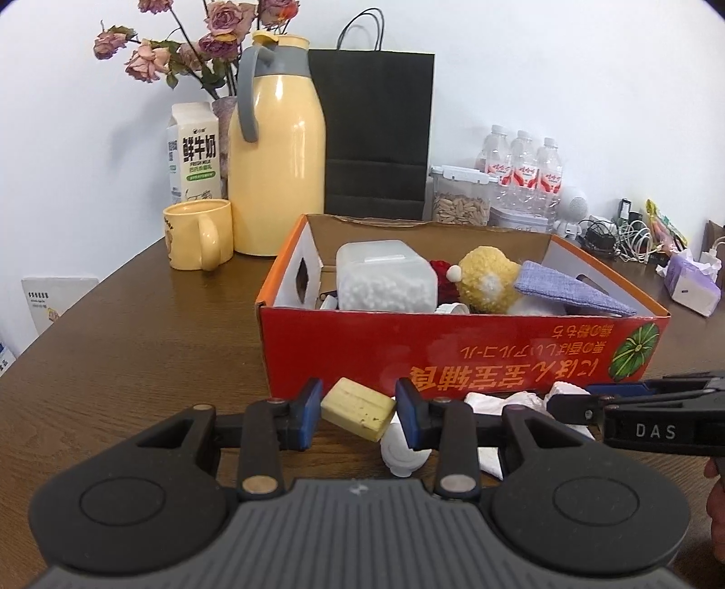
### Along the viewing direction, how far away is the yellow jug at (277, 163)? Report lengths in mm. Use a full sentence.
The yellow jug at (277, 163) sits 392 mm from the camera.

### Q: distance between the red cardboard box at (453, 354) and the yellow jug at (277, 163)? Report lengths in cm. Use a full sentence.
The yellow jug at (277, 163) lies at a distance from the red cardboard box at (453, 354) of about 32.7 cm.

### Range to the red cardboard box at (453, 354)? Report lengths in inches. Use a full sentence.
In this image, the depth of the red cardboard box at (453, 354) is roughly 7.7 in.

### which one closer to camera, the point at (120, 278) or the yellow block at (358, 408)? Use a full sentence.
The point at (120, 278) and the yellow block at (358, 408) differ in depth, and the closer of them is the yellow block at (358, 408).

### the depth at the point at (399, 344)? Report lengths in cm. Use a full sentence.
In camera coordinates, the point at (399, 344) has a depth of 18.9 cm.

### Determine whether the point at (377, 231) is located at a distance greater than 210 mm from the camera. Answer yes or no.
Yes.

